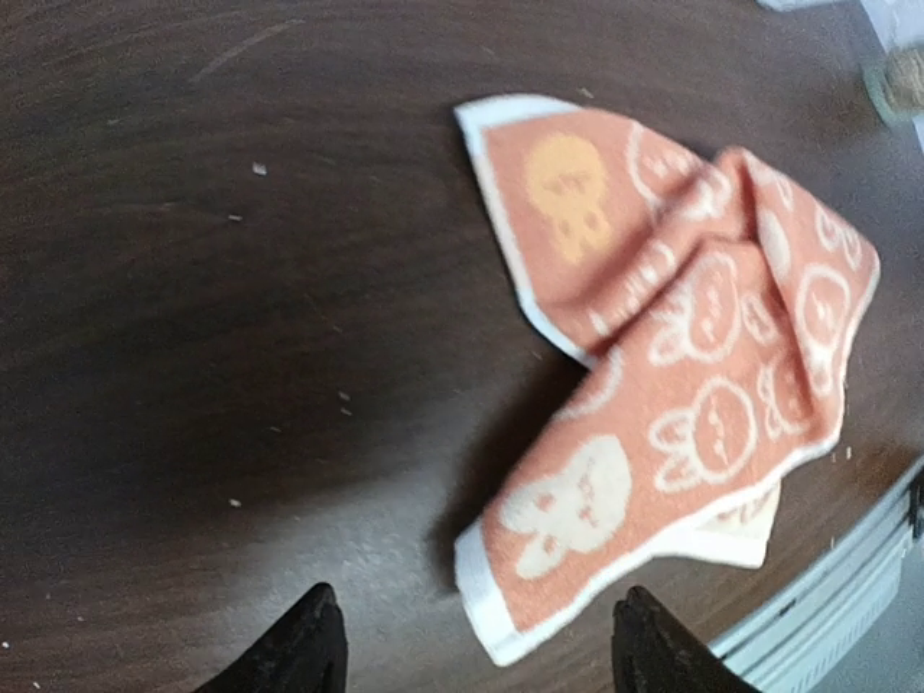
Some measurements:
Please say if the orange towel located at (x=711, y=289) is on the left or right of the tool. right
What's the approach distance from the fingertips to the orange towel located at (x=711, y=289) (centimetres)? 13.0 centimetres
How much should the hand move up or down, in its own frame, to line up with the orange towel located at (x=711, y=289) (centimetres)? 3.4 centimetres up
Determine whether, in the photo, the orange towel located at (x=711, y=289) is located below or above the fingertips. above
